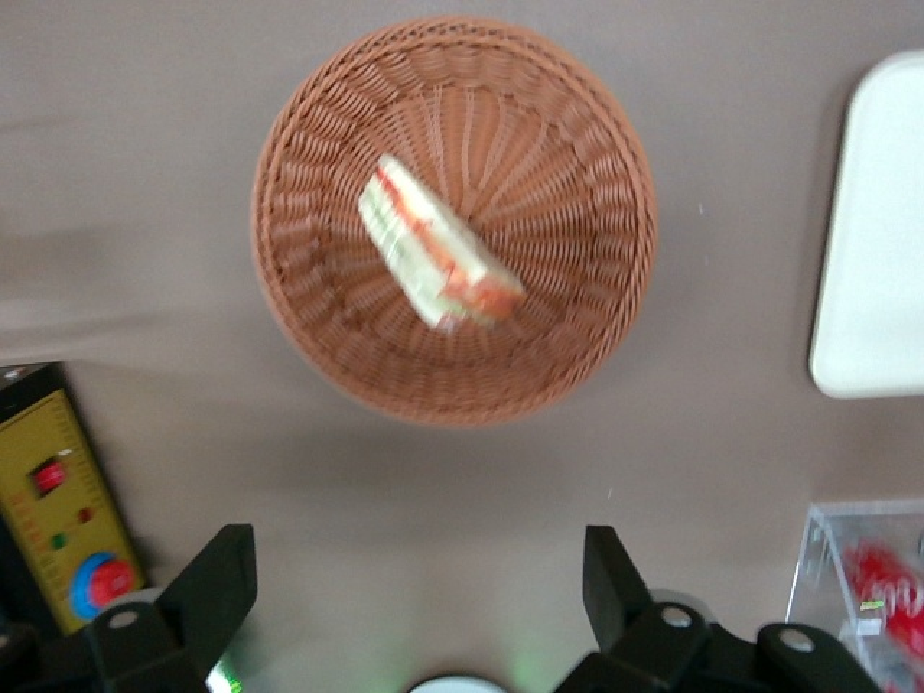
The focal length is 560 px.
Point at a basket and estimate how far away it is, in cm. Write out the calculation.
Location: (485, 109)
Edges: (310, 76), (598, 365)
Size in the image = sqrt((598 - 310)^2 + (365 - 76)^2) = 408 px
Real size: about 28.9 cm
Depth = focal length * real size / size in the image = 560 * 28.9 / 408 = 39.7 cm
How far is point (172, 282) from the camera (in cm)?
47.9
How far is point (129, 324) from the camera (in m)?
0.495
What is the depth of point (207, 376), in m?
0.512
